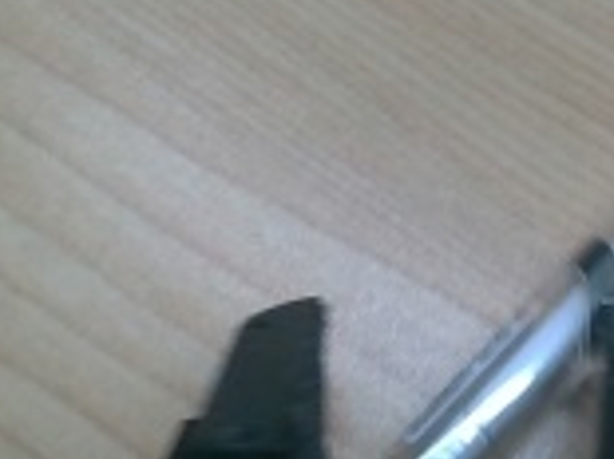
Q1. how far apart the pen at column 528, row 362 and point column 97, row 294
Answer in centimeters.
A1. 6.2 centimeters

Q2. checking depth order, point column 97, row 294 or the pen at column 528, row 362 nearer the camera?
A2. The pen at column 528, row 362

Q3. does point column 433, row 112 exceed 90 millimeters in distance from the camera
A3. Yes

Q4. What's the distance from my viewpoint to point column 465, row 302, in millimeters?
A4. 117 millimeters

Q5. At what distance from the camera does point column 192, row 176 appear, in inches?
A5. 5.1 inches

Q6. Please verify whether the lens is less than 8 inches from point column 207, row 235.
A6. Yes

